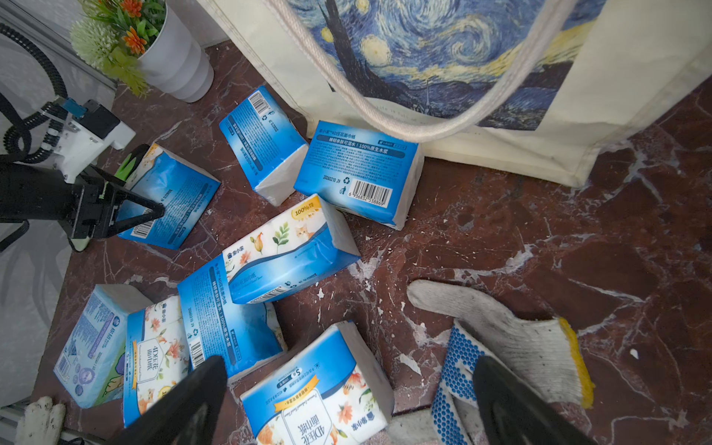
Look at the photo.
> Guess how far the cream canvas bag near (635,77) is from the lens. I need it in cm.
16.3 cm.
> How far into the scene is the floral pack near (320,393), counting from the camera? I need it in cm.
23.6 cm.
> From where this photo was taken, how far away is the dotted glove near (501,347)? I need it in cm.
25.2 cm.
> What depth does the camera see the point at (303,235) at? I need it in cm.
26.2 cm.
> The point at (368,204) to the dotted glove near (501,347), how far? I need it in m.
0.190 m.
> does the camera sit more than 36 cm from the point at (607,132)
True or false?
False.
